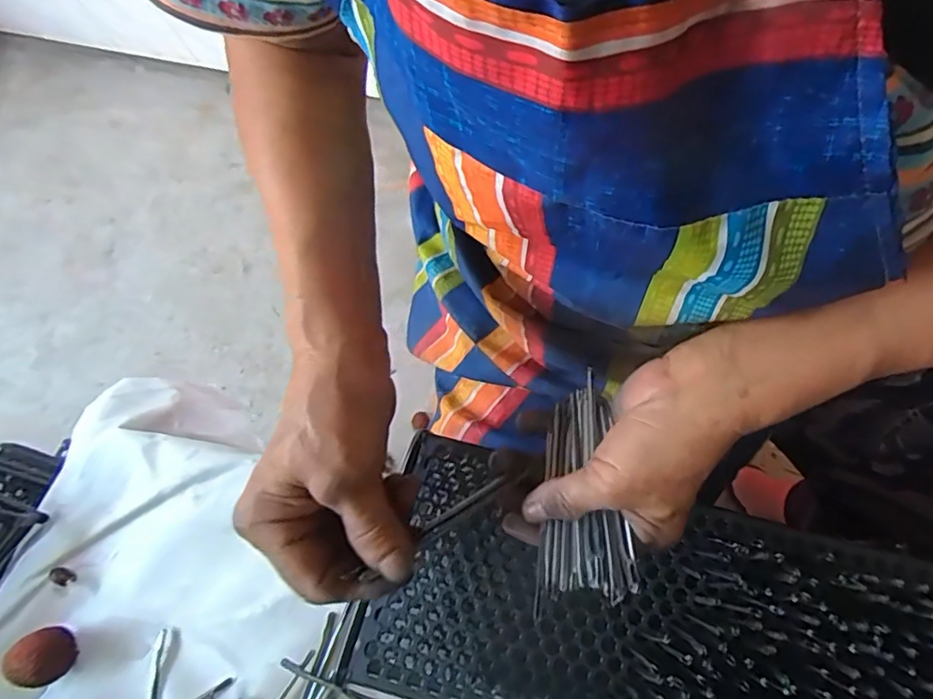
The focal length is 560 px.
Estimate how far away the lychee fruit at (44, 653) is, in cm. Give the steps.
Opposite edges: (2, 657), (77, 657)
Real size: about 5.0 cm
Size in the image = 77 - 2 = 75 px
Depth = focal length * real size / size in the image = 560 * 5.0 / 75 = 37.3 cm
